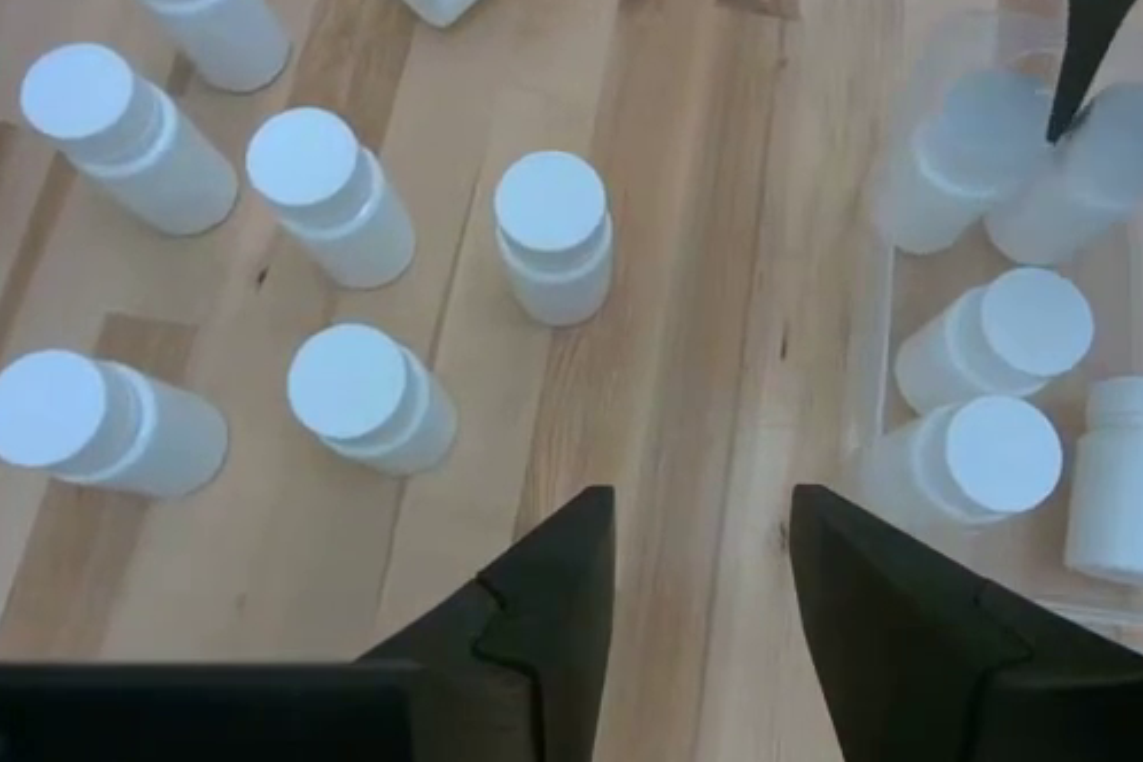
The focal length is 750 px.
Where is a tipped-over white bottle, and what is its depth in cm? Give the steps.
Position in the image: (88, 423)
Endpoints: (90, 485), (120, 364)
Apparent size = √((120 - 90)² + (485 - 364)²) = 125 px
Actual size ≈ 3.8 cm
Depth = focal length × actual size / apparent size = 750 × 3.8 / 125 = 22.8 cm
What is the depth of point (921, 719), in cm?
6.7
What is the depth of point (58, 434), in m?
0.21
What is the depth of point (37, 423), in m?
0.21
